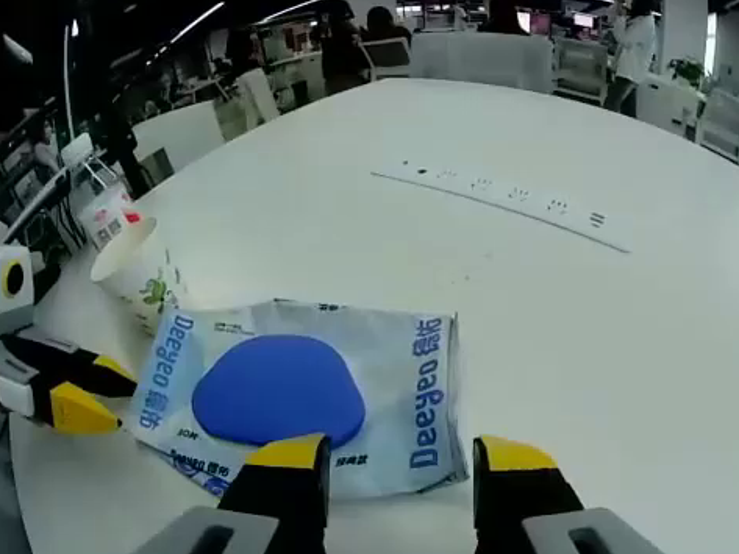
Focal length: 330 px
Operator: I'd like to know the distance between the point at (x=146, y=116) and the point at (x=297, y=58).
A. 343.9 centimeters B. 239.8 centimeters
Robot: B
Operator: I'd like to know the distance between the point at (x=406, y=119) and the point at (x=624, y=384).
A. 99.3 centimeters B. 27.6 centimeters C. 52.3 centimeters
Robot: C
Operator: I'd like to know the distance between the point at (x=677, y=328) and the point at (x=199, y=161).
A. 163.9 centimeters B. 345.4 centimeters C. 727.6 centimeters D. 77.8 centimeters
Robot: D
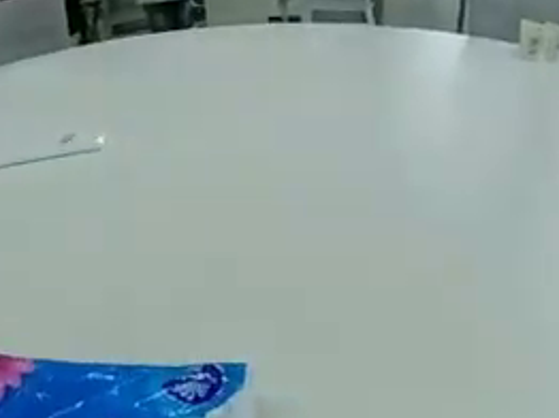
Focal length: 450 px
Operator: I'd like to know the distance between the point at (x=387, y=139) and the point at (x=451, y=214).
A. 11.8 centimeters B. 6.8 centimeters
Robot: A
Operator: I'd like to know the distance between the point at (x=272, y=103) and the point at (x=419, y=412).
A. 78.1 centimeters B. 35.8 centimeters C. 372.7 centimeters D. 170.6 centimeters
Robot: B
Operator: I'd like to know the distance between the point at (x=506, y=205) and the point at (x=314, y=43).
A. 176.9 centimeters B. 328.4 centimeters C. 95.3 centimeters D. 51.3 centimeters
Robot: D
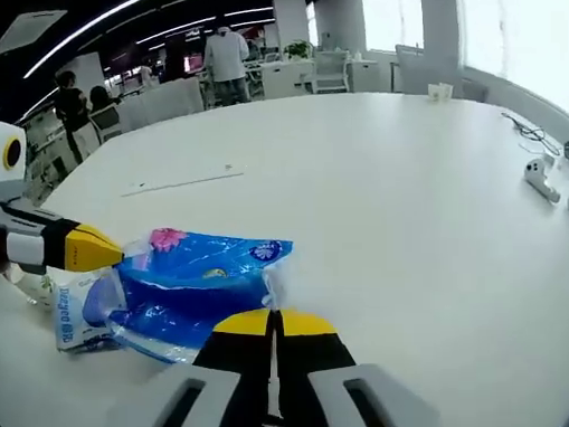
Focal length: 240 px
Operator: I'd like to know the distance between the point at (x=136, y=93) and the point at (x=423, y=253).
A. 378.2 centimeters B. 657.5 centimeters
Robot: A
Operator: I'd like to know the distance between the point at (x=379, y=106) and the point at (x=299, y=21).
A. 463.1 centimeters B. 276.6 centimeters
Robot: A
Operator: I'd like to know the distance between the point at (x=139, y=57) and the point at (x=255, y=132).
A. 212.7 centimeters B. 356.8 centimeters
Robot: B
